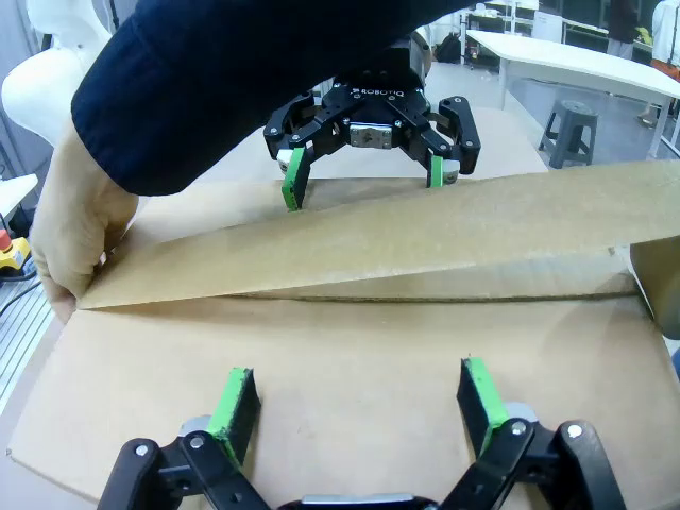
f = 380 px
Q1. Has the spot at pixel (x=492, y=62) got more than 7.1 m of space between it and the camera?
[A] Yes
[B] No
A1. B

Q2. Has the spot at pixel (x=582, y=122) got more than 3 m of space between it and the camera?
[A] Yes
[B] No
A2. B

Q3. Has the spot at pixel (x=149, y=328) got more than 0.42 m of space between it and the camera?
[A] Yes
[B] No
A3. B

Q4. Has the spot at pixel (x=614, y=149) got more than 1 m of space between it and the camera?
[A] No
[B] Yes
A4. B

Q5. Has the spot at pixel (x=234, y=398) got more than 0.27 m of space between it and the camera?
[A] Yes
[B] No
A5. B

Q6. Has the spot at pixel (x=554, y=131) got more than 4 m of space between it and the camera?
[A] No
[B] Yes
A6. A

